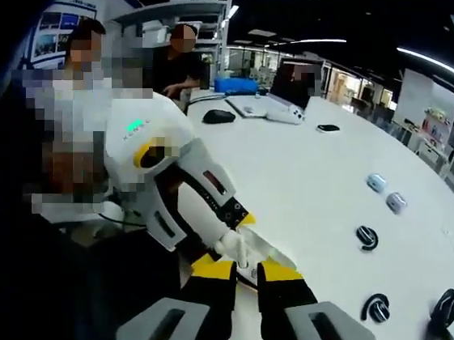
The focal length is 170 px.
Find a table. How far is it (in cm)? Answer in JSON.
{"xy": [320, 162], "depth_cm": 36.5}
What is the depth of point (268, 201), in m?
0.253
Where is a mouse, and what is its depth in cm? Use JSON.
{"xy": [217, 116], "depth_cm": 48.0}
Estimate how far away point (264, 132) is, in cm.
46.4
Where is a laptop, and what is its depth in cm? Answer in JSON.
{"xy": [256, 104], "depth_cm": 65.9}
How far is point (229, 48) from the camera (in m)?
4.309
